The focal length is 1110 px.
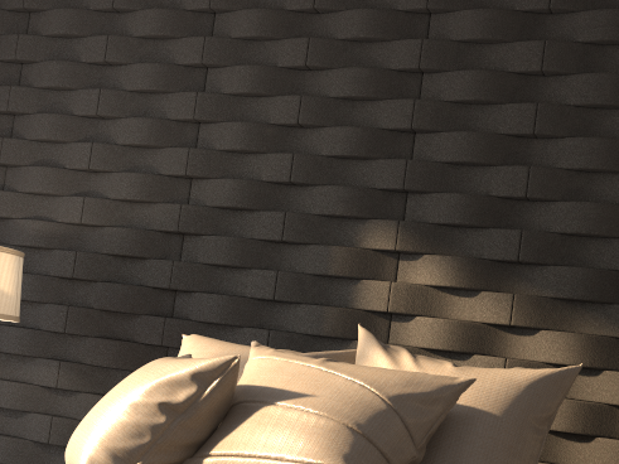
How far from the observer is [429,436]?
8.61ft

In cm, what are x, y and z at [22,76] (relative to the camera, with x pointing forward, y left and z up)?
(429, 109, 59)

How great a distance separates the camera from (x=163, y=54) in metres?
4.05

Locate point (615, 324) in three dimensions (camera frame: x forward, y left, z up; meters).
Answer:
(3.26, -0.91, -0.28)

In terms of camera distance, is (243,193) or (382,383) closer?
(382,383)

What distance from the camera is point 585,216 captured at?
10.9ft

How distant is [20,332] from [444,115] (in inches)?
67.7

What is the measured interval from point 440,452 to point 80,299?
1800 mm

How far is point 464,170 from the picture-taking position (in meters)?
3.55

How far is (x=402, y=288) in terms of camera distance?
139 inches

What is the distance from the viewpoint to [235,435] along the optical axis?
8.37 feet

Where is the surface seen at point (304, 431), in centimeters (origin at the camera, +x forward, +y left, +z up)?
(248, 1, -45)

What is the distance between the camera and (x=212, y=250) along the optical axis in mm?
3807

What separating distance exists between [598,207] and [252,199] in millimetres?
1155

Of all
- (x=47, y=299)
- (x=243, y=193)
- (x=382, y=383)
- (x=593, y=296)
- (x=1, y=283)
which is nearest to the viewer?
(x=382, y=383)

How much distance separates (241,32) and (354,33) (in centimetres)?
43

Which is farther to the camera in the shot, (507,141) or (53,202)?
(53,202)

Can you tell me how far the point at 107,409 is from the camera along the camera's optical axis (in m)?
2.63

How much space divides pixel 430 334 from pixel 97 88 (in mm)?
1555

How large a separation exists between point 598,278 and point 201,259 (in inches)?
53.2

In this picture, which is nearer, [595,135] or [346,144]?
[595,135]

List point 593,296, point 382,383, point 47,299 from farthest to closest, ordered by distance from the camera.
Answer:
point 47,299, point 593,296, point 382,383

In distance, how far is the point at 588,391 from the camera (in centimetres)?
328
